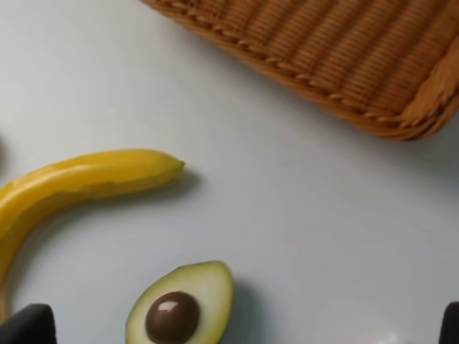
[request] Which direction word would mislead someone about where the halved avocado @ column 181, row 319 is relative to the banana @ column 67, row 190, left or right?
(A) right
(B) left
[reply] (B) left
[request] If this photo were printed on thin paper and viewed through the back against a light, would the halved avocado @ column 181, row 319 appear to the right or left of the banana @ column 67, row 190?
(A) left
(B) right
[reply] (A) left
[request] After turning the picture upside down, would the halved avocado @ column 181, row 319 end up nearer the bottom edge than the banana @ column 67, row 190?
(A) no
(B) yes
[reply] (A) no
